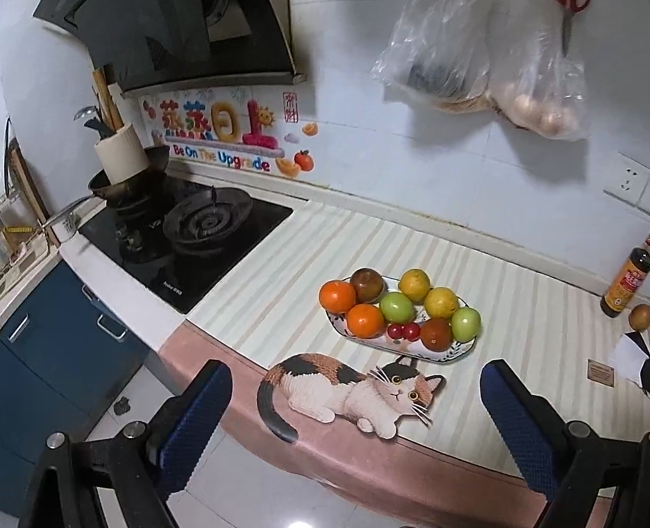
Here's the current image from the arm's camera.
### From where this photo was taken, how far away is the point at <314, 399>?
approx. 0.478 m

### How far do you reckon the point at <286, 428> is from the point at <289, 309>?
approx. 0.238 m

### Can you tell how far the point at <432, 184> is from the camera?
approx. 0.676 m

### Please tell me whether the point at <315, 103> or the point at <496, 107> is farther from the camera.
the point at <315, 103>

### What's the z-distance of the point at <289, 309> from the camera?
approx. 0.616 m

